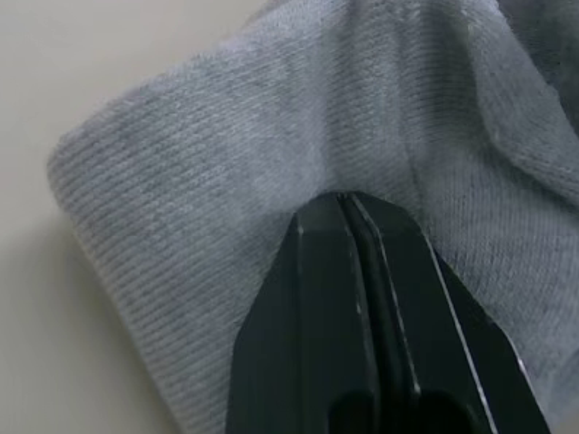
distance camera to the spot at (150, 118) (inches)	3
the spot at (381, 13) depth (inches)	4
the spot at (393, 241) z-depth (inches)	3
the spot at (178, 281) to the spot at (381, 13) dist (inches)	2
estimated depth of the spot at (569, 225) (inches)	4
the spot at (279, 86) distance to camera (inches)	3
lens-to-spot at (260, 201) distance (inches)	3
